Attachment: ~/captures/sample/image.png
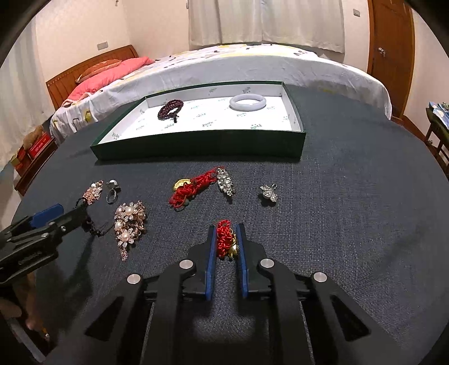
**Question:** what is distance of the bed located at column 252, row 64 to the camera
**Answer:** 42.7 cm

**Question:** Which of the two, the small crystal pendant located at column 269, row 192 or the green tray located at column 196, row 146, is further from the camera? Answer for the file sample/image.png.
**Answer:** The green tray

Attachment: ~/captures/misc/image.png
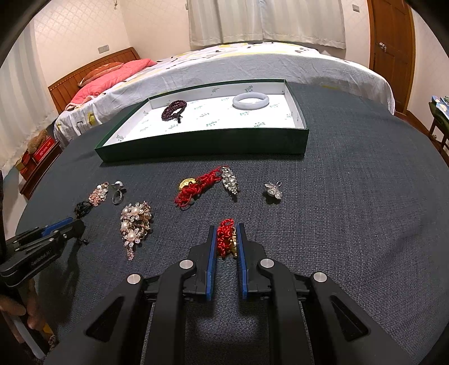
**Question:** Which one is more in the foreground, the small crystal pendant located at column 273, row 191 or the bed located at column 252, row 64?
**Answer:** The small crystal pendant

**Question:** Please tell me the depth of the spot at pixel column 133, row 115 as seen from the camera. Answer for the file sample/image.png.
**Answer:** 32.2 cm

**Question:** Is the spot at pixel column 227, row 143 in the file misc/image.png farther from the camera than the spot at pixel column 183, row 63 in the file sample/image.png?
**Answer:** No

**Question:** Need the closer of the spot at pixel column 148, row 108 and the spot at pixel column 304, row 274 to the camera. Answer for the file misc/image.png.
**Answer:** The spot at pixel column 304, row 274

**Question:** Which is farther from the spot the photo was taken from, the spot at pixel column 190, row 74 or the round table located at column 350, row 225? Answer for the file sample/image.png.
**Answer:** The spot at pixel column 190, row 74

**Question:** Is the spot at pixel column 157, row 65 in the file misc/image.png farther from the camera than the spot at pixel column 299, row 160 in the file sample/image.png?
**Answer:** Yes

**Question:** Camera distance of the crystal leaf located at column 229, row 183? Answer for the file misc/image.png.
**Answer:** 16.3 cm

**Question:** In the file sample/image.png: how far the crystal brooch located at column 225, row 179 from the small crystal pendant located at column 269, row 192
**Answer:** 4.3 cm

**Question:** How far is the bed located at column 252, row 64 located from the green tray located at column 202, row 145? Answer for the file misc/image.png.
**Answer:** 41.7 cm

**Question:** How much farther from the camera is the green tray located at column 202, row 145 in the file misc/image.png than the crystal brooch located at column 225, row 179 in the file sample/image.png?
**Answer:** 3.0 cm

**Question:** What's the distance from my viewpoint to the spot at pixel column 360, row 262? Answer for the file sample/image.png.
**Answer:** 9.9 cm

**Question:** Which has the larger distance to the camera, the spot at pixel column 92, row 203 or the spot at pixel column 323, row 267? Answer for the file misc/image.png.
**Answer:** The spot at pixel column 92, row 203

